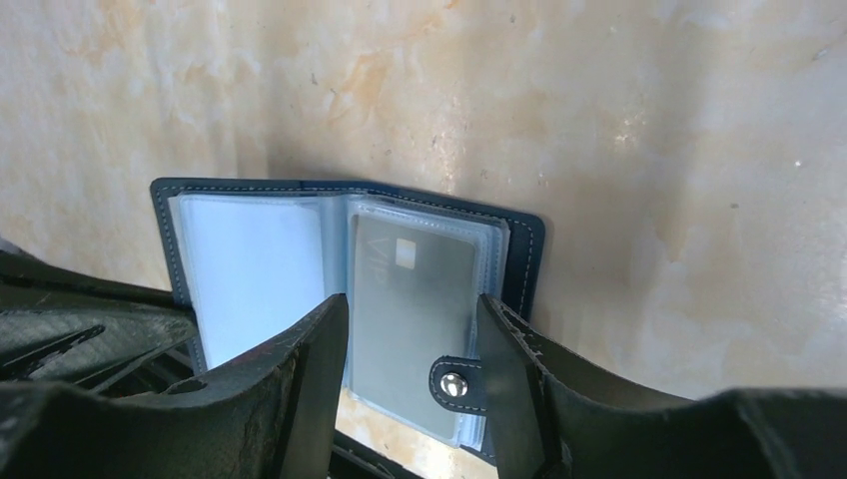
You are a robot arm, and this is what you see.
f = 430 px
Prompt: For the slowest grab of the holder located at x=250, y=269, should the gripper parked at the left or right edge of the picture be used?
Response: right

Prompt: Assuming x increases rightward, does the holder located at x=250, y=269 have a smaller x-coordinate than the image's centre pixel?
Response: yes

